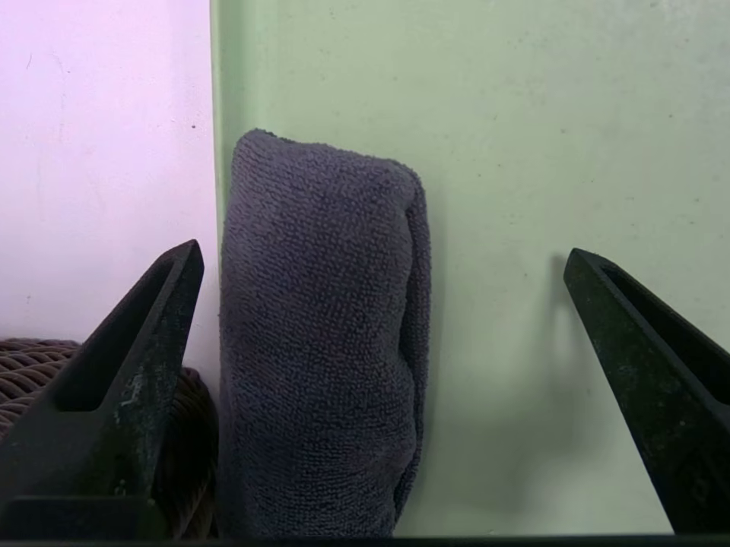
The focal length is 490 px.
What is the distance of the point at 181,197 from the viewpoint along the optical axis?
17.5 cm

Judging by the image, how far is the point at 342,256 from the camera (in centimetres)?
10.8

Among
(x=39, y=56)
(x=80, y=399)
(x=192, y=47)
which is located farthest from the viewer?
(x=39, y=56)

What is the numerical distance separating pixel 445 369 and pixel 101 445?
4.15 inches

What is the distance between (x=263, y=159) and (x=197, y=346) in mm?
97

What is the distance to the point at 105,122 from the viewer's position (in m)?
0.178

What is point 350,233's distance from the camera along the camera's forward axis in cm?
10.6

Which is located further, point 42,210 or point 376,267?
point 42,210

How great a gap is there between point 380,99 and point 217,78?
0.055 meters

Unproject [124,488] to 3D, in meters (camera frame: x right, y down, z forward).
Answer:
(-0.038, 0.034, 0.074)

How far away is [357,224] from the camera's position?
0.106 m

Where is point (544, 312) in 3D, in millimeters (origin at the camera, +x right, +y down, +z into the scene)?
(50, 11, 138)

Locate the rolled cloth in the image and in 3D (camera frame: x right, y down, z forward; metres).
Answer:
[322, 335], at (-0.010, 0.014, 0.113)

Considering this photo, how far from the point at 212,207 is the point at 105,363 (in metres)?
0.097

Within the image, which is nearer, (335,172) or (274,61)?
(335,172)

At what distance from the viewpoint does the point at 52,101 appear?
18.4 centimetres

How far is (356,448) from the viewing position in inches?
4.67

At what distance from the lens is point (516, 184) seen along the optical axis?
13.3 cm
